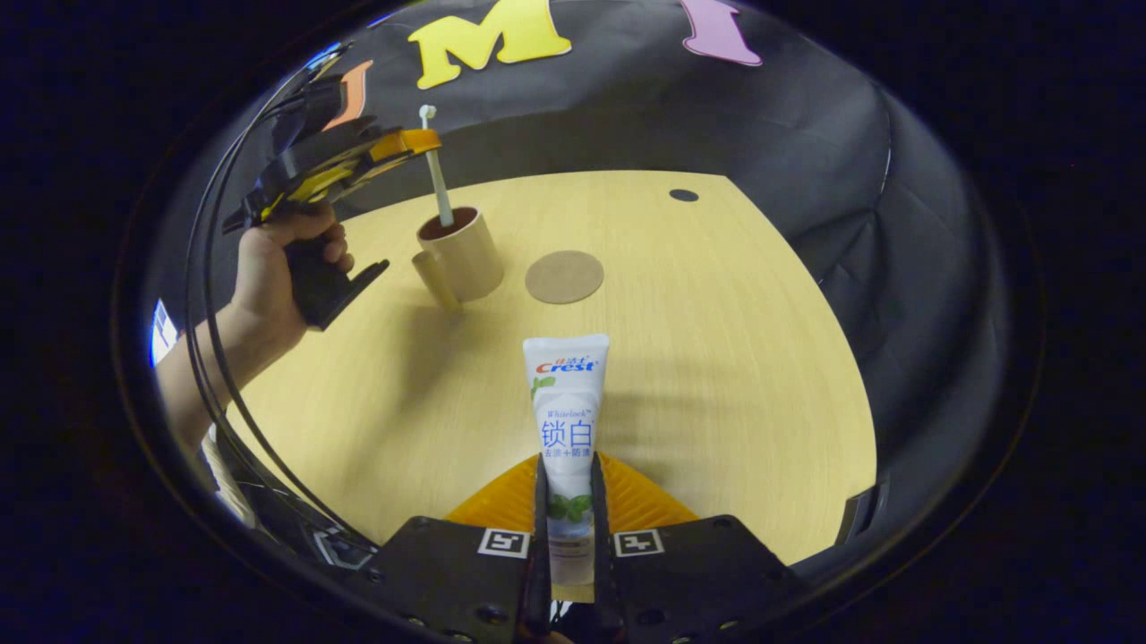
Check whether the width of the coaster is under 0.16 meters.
yes

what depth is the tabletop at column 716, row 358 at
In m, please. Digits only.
0.251

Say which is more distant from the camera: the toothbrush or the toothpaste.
toothbrush

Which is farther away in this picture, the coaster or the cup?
coaster

